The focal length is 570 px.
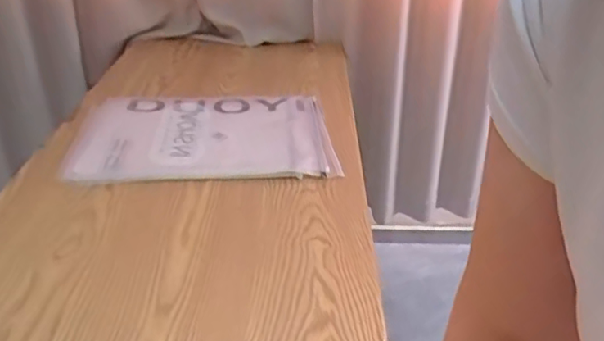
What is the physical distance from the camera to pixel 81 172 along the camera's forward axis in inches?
39.01

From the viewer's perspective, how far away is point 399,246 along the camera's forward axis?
2029mm

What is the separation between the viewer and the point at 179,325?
0.679m

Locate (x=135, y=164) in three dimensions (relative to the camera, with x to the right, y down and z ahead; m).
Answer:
(-0.312, -0.011, 1.061)

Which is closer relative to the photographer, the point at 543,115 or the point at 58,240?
the point at 543,115

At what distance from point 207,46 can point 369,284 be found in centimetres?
115.3

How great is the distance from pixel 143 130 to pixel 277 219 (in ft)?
1.320

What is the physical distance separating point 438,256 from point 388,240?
0.185 metres

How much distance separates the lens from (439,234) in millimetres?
2079

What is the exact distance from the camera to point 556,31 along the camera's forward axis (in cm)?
22.9

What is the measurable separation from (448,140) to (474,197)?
21.7 centimetres

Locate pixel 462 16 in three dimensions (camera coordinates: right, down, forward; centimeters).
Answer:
(47.8, -45.8, 169.3)

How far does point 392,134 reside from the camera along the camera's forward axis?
182.9 cm

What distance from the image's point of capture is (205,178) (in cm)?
98.8

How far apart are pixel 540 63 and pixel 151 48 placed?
139.9 cm

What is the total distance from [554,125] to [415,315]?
65.62 inches

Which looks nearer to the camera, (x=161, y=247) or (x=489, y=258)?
(x=489, y=258)

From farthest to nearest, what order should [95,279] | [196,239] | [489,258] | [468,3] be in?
[468,3], [196,239], [95,279], [489,258]

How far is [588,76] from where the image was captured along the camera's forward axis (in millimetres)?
221

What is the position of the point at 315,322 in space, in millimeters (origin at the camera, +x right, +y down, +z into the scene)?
(17, 186, 695)

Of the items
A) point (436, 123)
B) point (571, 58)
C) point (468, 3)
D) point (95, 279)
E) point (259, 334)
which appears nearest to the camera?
point (571, 58)

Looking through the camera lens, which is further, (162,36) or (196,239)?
(162,36)

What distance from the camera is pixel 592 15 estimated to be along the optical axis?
21.5 centimetres
